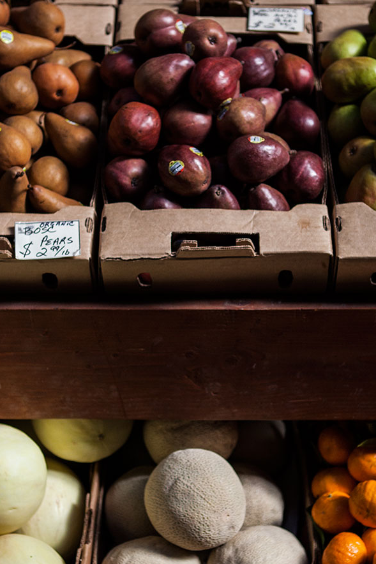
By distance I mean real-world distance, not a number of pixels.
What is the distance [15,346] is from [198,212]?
1.56ft

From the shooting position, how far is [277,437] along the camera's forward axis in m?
1.78

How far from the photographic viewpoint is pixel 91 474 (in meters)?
1.71

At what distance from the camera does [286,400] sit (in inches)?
60.2

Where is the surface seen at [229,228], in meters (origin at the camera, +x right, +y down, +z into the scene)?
(0.08, -0.10, 1.35)

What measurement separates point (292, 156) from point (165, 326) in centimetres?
45

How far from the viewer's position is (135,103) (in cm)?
146

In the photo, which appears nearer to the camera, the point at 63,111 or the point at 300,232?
the point at 300,232

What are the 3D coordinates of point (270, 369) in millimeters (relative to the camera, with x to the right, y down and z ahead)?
(172, 183, 1489)

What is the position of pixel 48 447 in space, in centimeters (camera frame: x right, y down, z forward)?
(-33, 39, 170)

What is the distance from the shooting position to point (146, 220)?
1.38 metres

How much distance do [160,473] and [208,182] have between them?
621mm

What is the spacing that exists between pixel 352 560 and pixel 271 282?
579 millimetres

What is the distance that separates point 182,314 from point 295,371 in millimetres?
274

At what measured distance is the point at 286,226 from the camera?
1.36 metres

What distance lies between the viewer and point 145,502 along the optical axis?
5.11 ft

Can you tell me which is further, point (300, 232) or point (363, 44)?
point (363, 44)

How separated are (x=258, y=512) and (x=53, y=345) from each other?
1.98ft

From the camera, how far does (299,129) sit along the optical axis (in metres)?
1.54

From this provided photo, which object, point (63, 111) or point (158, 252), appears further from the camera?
point (63, 111)

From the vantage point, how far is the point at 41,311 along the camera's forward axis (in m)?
1.43
